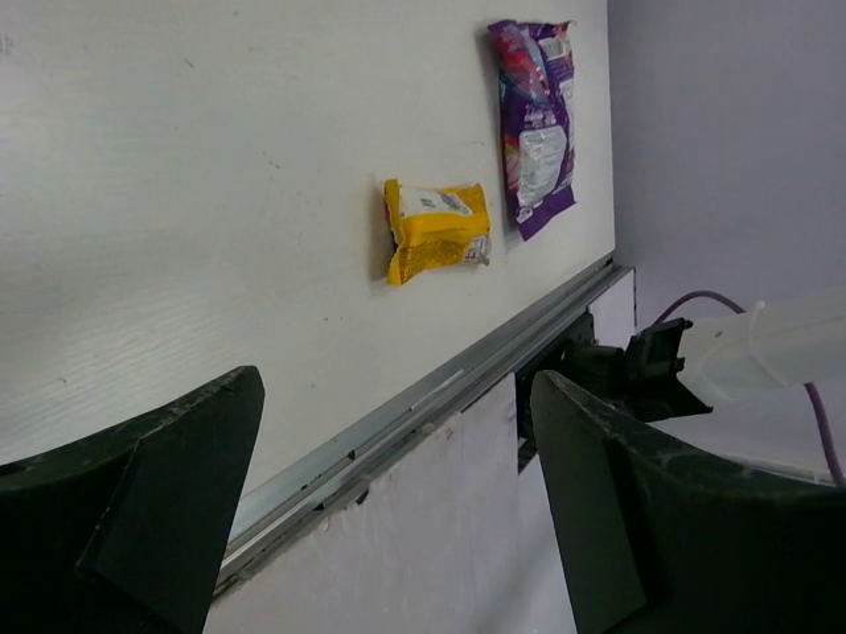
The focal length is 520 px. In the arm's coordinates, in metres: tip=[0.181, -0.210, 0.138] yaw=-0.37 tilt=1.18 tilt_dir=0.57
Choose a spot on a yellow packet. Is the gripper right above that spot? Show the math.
Yellow packet: pixel (439, 225)
Spot straight below the gripper: (165, 352)
Offset right in the image: about 0.168 m
Offset up in the image: about 0.070 m
Image right, in the arm's axes = (cos(yaw), sin(yaw)) = (cos(-0.37), sin(-0.37)) = (0.932, -0.362)
Image up, in the arm's axes = (-sin(yaw), cos(yaw)) = (0.362, 0.932)
Move = offset right * image right + offset up * image up = 0.168 * (0.932, -0.362) + 0.070 * (0.362, 0.932) = (0.182, 0.004) m
New position = tip + move = (0.181, -0.210) + (0.182, 0.004) = (0.363, -0.206) m
Length of the move = sqrt(0.182^2 + 0.004^2) = 0.182 m
Lined up (within 0.02 m)? 0.182 >= 0.02, so no
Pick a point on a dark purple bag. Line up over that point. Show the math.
Dark purple bag: pixel (536, 53)
Spot straight below the gripper: (165, 352)
Offset right in the image: about 0.284 m
Offset up in the image: about 0.219 m
Image right, in the arm's axes = (cos(yaw), sin(yaw)) = (cos(-0.37), sin(-0.37)) = (0.932, -0.362)
Image up, in the arm's axes = (-sin(yaw), cos(yaw)) = (0.362, 0.932)
Move = offset right * image right + offset up * image up = 0.284 * (0.932, -0.362) + 0.219 * (0.362, 0.932) = (0.344, 0.101) m
New position = tip + move = (0.181, -0.210) + (0.344, 0.101) = (0.525, -0.109) m
Length of the move = sqrt(0.344^2 + 0.101^2) = 0.359 m
Lined up to begin with (within 0.02 m)? 0.359 >= 0.02, so no
